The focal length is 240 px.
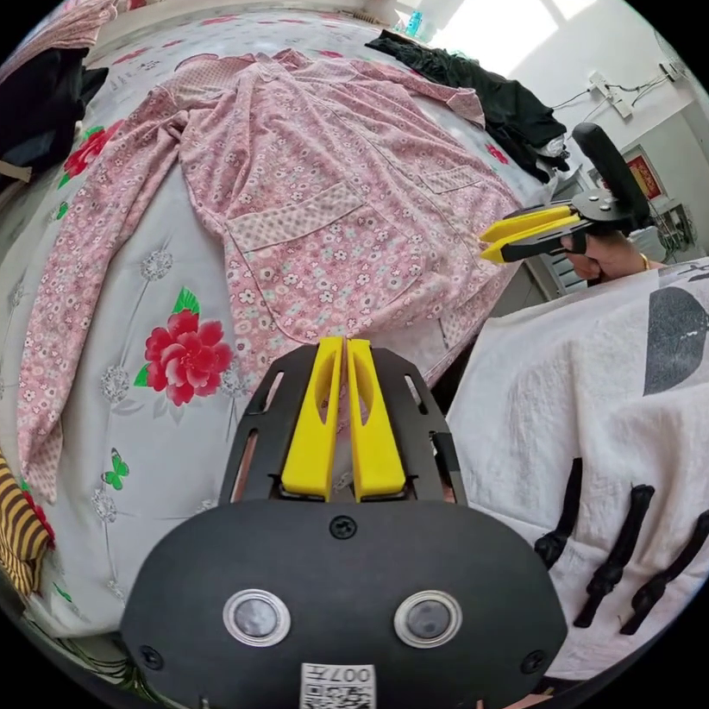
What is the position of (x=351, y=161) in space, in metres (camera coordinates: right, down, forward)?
(-0.002, -0.229, 0.233)

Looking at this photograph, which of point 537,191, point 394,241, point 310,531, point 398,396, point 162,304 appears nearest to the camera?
point 310,531

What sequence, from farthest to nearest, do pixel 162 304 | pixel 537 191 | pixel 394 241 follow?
pixel 537 191 → pixel 394 241 → pixel 162 304

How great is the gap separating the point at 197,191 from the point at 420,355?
275 mm

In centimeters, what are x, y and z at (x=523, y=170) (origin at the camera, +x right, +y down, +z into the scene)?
(46.1, -48.3, 43.6)

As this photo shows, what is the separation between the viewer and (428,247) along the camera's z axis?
0.235 meters

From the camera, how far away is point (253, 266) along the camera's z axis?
18.3 centimetres

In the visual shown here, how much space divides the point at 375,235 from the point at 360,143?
15.4 centimetres

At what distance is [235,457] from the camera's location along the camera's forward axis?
0.067 meters

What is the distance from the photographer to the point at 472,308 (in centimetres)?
25.2

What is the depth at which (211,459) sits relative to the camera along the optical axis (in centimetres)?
15.6

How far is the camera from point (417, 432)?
7.7cm

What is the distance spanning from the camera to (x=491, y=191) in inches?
12.48

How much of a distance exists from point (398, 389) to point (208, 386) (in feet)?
0.494

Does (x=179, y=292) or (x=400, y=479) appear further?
(x=179, y=292)

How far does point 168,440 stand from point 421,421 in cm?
18.7

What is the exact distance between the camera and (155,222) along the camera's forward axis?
0.542ft

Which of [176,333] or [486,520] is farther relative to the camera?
[176,333]

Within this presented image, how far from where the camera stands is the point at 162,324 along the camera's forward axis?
162 millimetres

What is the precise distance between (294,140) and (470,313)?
28.9 centimetres

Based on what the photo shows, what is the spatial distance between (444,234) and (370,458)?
269mm

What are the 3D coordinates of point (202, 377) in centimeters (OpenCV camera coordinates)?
(-11.9, 1.9, 16.7)
